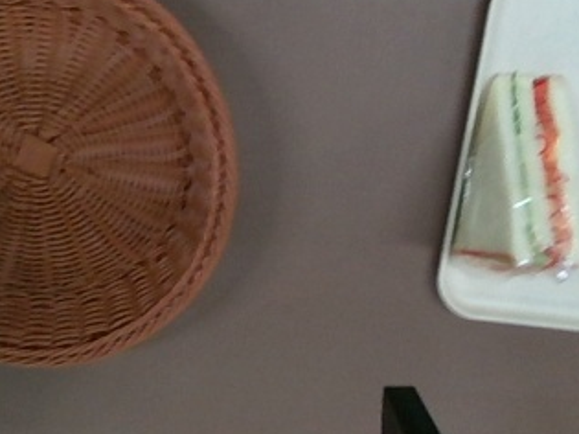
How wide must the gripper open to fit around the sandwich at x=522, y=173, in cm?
7.2 cm or so.
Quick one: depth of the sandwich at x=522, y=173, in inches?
19.6 in or so.
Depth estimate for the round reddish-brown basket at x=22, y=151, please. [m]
Maybe 0.521 m.
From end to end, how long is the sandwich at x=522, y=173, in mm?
Around 140 mm long.
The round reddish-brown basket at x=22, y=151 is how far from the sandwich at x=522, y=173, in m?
I'd say 0.359 m.
